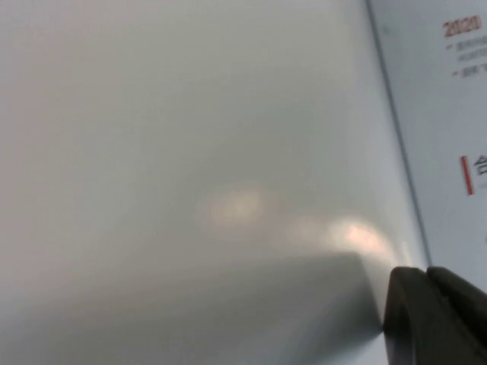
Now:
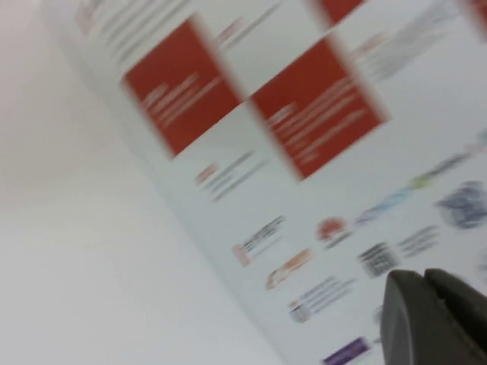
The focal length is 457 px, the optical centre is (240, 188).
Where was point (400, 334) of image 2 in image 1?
on the gripper
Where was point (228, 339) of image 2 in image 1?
hidden
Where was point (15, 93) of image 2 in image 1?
out of view
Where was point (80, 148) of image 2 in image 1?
out of view
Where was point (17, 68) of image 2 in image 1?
out of view
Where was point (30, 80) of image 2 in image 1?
out of view
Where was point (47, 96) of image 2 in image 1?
out of view
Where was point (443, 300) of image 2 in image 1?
on the gripper
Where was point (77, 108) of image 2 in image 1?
out of view
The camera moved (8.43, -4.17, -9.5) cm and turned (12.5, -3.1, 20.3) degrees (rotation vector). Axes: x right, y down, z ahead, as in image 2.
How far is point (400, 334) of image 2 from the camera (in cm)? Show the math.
Match in image 1: it moves with the camera, so can't triangulate
Depth ≈ 9.7 cm
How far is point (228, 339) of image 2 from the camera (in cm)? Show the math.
Match in image 1: hidden, so can't triangulate
Depth ≈ 24.2 cm
